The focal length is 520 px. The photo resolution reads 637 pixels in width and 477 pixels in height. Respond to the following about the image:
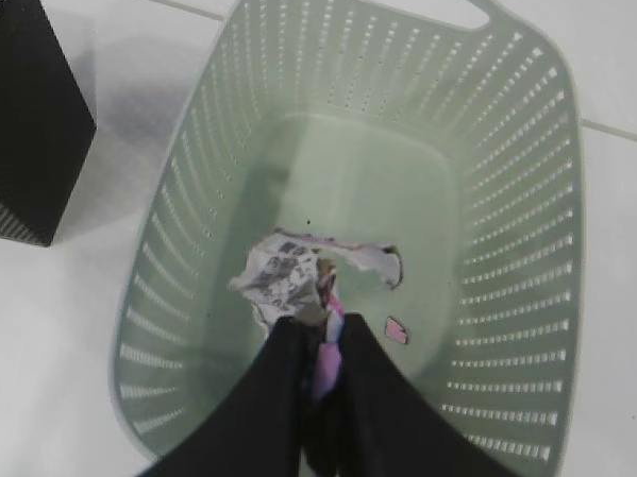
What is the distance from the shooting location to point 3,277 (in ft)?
0.821

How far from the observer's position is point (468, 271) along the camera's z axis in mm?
272

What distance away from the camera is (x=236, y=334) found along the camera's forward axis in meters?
0.254

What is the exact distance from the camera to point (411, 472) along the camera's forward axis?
0.064m

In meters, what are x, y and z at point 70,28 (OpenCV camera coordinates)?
(-0.142, -0.121, 0.299)

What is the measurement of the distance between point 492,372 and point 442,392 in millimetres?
36

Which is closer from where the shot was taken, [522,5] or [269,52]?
[269,52]

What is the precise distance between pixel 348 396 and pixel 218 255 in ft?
0.594

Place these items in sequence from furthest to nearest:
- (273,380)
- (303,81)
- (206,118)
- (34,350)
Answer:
(303,81), (34,350), (206,118), (273,380)

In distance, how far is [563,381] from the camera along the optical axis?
0.595 ft

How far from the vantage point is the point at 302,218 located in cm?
27.9

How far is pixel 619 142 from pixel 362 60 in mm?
182

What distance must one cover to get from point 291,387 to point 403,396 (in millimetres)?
18

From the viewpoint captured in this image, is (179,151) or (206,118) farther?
(206,118)

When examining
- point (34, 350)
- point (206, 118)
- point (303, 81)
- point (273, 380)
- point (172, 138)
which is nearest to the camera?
point (273, 380)

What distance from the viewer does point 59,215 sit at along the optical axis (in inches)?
10.20

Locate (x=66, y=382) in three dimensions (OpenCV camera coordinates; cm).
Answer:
(-11.3, 6.5, 24.0)

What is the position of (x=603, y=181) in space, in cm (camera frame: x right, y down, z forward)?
(17.3, -3.5, 31.8)

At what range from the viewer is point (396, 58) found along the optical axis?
261 millimetres

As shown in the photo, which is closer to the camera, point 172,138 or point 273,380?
point 273,380

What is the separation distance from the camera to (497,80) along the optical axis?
0.252 m

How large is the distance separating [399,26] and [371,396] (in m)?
0.205

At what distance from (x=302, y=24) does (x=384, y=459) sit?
223 millimetres
